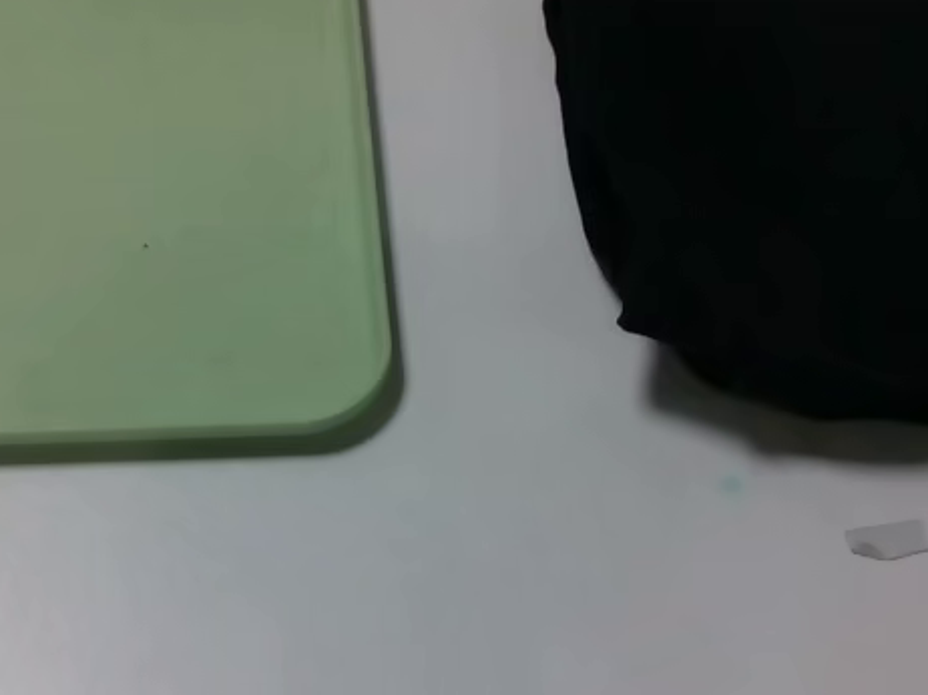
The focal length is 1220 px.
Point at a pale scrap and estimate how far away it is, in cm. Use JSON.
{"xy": [888, 543], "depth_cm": 40.6}
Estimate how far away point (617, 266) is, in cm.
44.7
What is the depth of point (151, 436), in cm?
41.1
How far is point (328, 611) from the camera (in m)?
0.385
